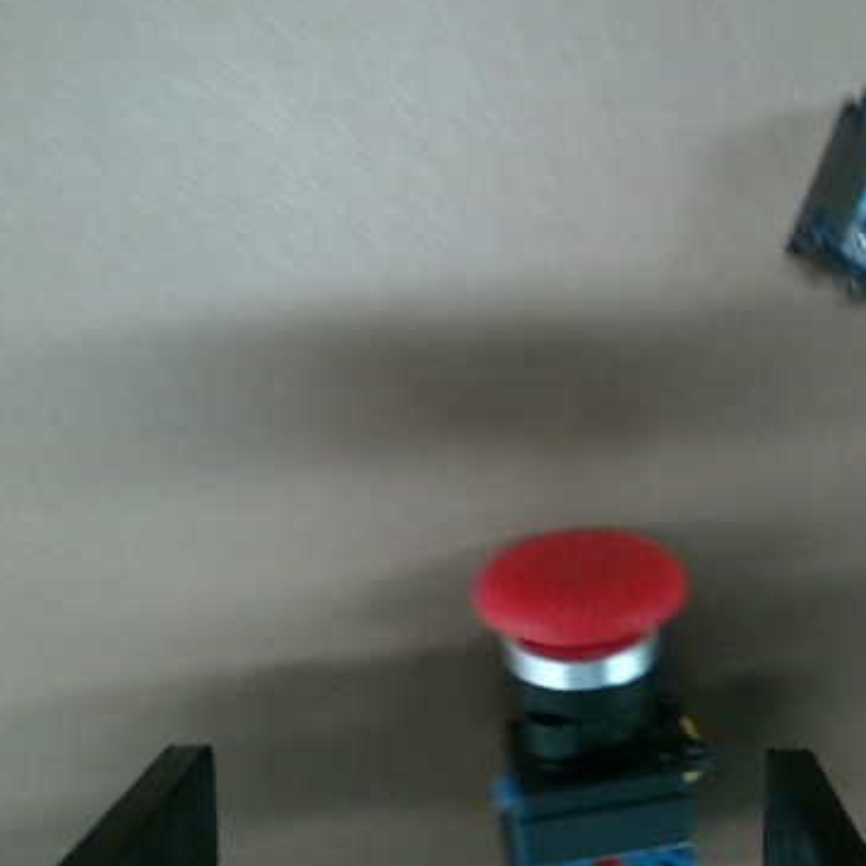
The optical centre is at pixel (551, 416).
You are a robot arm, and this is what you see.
Prompt: Along the camera's axes (x right, y up, z forward), how many millimetres is the red-capped button from the gripper's fingertips in x, in y, and in z? Make each value positive if it lies on that axis's positive side of the fingertips.
Response: 14, 30, 5

